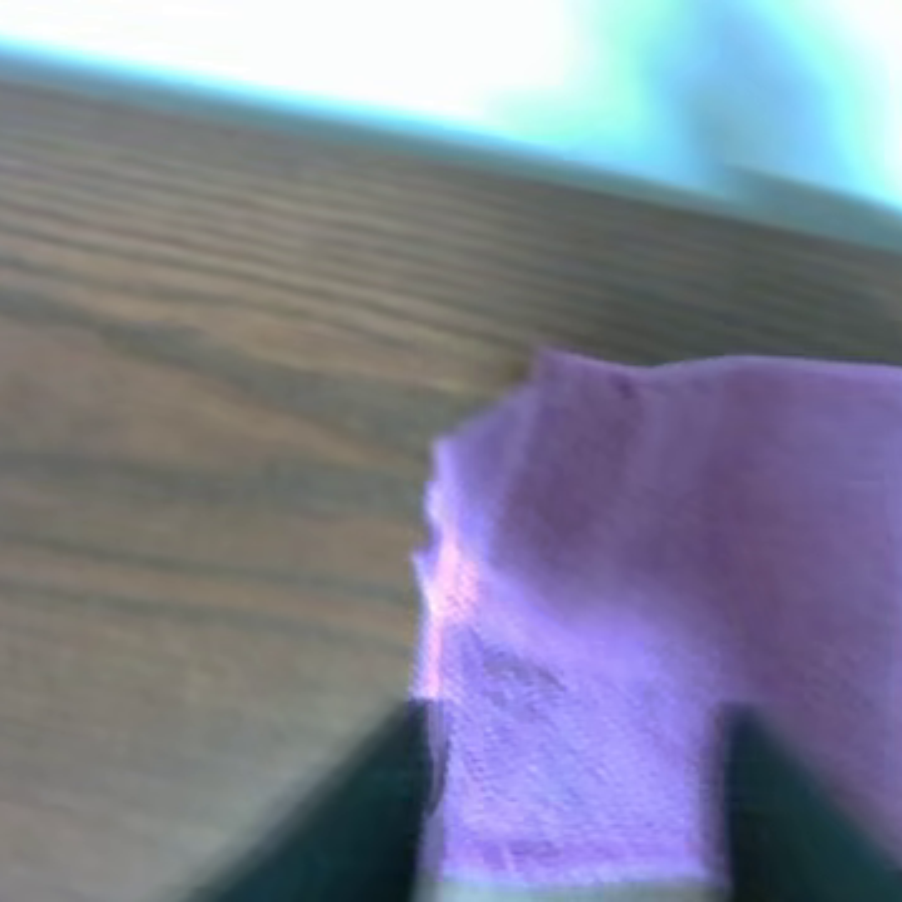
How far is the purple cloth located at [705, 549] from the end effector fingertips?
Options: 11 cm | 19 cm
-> 11 cm
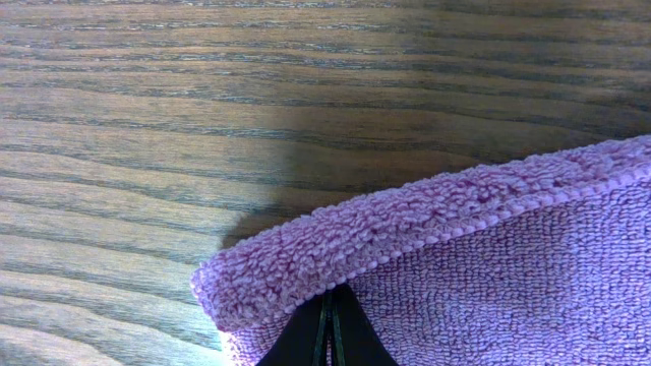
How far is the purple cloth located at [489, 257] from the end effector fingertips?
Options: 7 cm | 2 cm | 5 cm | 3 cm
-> 5 cm
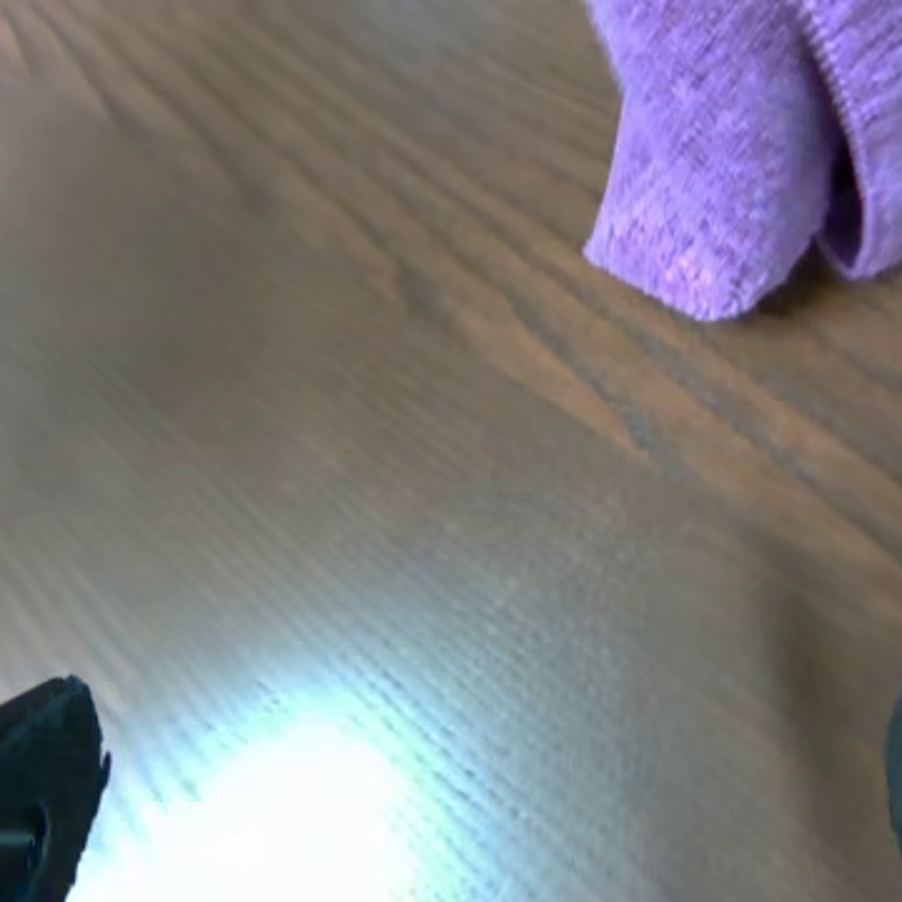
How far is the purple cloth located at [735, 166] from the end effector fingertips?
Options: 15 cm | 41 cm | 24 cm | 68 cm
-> 15 cm
